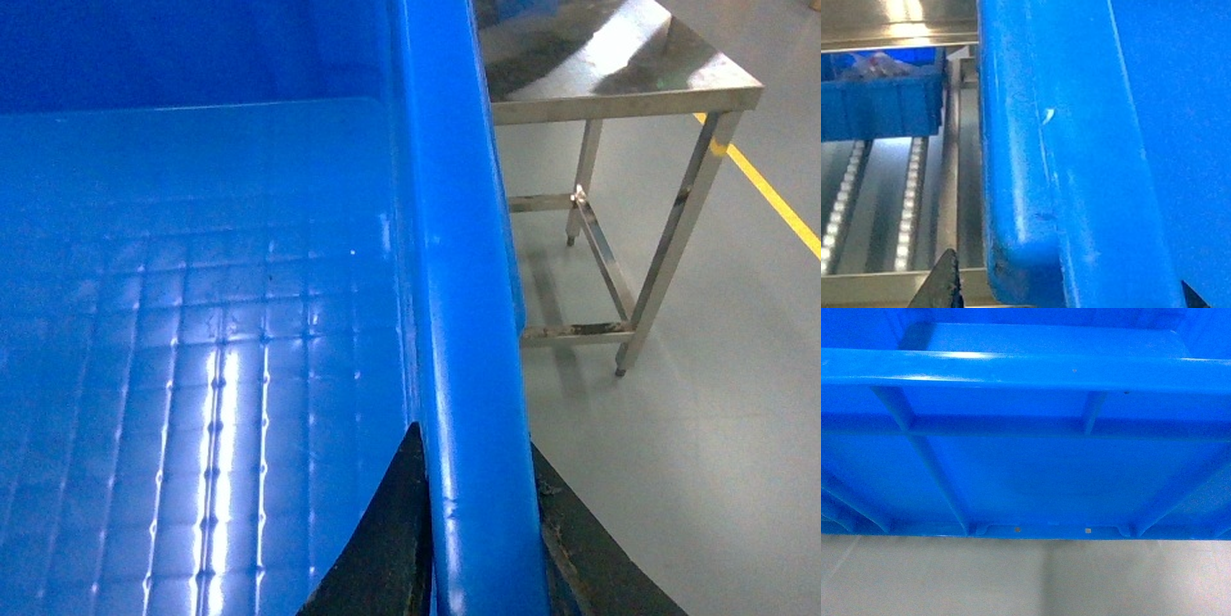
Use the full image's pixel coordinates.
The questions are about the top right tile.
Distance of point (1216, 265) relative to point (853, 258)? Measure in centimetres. Approximately 92.1 cm.
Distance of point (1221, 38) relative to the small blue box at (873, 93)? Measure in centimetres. Approximately 108.6 cm.
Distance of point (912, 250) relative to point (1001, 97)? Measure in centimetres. Approximately 100.7 cm.
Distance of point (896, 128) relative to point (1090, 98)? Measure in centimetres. Approximately 129.7 cm.
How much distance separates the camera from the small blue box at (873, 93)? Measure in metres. Close to 1.281 m.
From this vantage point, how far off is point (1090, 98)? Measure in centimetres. Estimated at 8.5 cm.
